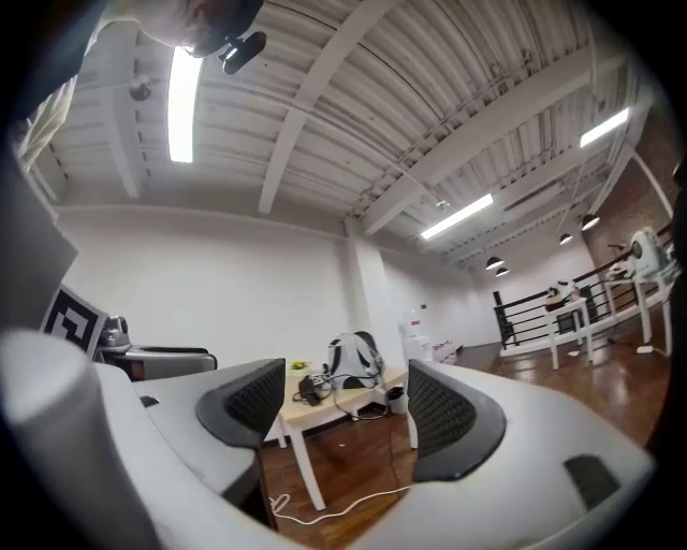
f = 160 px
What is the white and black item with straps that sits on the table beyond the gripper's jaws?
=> It looks like a backpack.
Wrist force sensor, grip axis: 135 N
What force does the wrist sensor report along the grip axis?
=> 135 N
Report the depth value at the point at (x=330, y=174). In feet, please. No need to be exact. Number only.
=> 6
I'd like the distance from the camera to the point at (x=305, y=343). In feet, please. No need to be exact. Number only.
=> 6
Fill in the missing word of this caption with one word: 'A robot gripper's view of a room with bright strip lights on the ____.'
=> Ceiling
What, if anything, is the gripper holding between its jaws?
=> The gripper isn't holding anything.
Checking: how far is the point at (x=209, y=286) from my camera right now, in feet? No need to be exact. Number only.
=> 5
